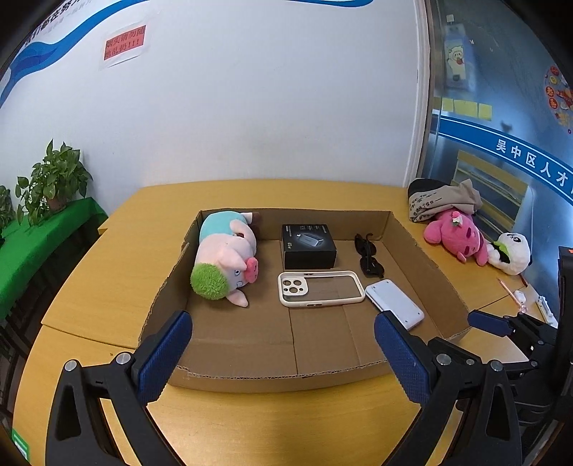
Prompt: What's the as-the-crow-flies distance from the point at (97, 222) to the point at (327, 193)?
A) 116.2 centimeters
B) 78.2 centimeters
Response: A)

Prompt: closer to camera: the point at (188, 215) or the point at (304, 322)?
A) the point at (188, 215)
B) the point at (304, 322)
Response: B)

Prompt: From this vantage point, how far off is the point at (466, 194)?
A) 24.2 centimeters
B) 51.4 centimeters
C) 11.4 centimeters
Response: B)

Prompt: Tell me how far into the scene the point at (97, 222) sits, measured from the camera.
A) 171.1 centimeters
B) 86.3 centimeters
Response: B)

